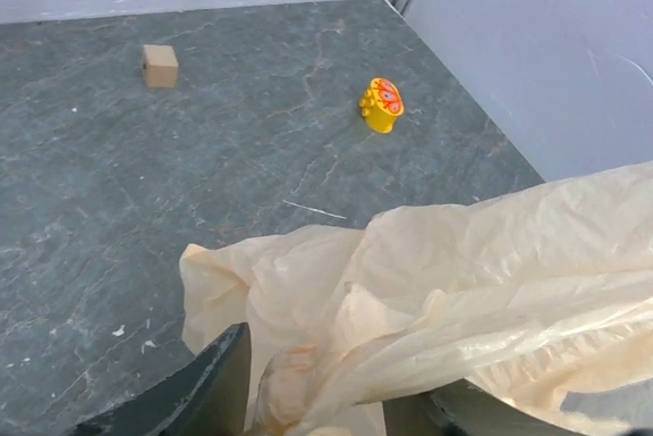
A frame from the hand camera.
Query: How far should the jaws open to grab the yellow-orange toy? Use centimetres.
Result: 5.4 cm
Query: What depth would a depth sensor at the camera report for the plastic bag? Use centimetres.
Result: 17.1 cm
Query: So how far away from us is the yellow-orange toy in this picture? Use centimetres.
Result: 59.6 cm
